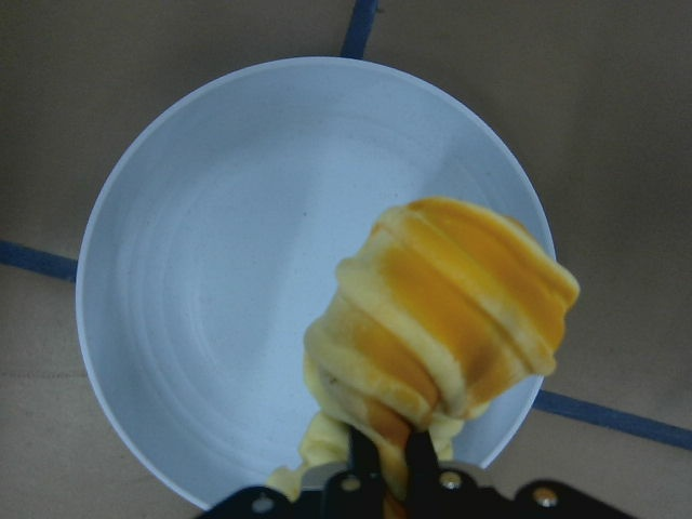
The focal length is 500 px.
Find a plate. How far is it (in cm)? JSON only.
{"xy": [229, 213], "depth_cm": 22.4}
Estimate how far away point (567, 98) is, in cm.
23.6
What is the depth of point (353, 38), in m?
0.23
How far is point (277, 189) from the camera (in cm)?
22.5
